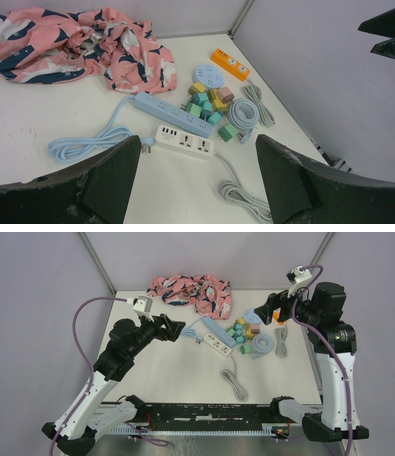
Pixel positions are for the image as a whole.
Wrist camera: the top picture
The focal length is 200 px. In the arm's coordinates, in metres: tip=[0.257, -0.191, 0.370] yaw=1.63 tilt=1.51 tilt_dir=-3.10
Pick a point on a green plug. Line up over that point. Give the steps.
Green plug: pixel (193, 109)
Where the gripper would land: (141, 214)
Offset right in the picture ≈ 0.101 m
Offset up in the picture ≈ 0.281 m
Picture right, in the arm's axes = (cos(yaw), sin(yaw)) = (cos(1.63), sin(1.63)) = (-0.059, 0.998)
Picture up, in the arm's axes = (-sin(yaw), cos(yaw)) = (-0.998, -0.059)
Move = offset right × picture right + offset up × picture up = 0.101 × (-0.059, 0.998) + 0.281 × (-0.998, -0.059) = (-0.286, 0.084) m
Target = tip + move = (0.257, -0.191) + (-0.286, 0.084) = (-0.029, -0.107) m
Distance to move = √((-0.286)² + 0.084²) = 0.298 m
Lined up already (within 0.02 m)? 0.298 ≥ 0.02, so no
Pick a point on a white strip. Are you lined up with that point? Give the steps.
White strip: pixel (185, 141)
Where the gripper would land: (141, 214)
Offset right in the picture ≈ 0.080 m
Offset up in the picture ≈ 0.173 m
Picture right, in the arm's axes = (cos(yaw), sin(yaw)) = (cos(1.63), sin(1.63)) = (-0.059, 0.998)
Picture up, in the arm's axes = (-sin(yaw), cos(yaw)) = (-0.998, -0.059)
Move = offset right × picture right + offset up × picture up = 0.080 × (-0.059, 0.998) + 0.173 × (-0.998, -0.059) = (-0.177, 0.070) m
Target = tip + move = (0.257, -0.191) + (-0.177, 0.070) = (0.080, -0.121) m
Distance to move = √((-0.177)² + 0.070²) = 0.190 m
Lined up (within 0.02 m)? 0.190 ≥ 0.02, so no
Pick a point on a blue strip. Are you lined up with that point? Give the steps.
Blue strip: pixel (174, 114)
Where the gripper would land: (141, 214)
Offset right in the picture ≈ 0.045 m
Offset up in the picture ≈ 0.245 m
Picture right, in the arm's axes = (cos(yaw), sin(yaw)) = (cos(1.63), sin(1.63)) = (-0.059, 0.998)
Picture up, in the arm's axes = (-sin(yaw), cos(yaw)) = (-0.998, -0.059)
Move = offset right × picture right + offset up × picture up = 0.045 × (-0.059, 0.998) + 0.245 × (-0.998, -0.059) = (-0.247, 0.030) m
Target = tip + move = (0.257, -0.191) + (-0.247, 0.030) = (0.010, -0.161) m
Distance to move = √((-0.247)² + 0.030²) = 0.249 m
Lined up (within 0.02 m)? 0.249 ≥ 0.02, so no
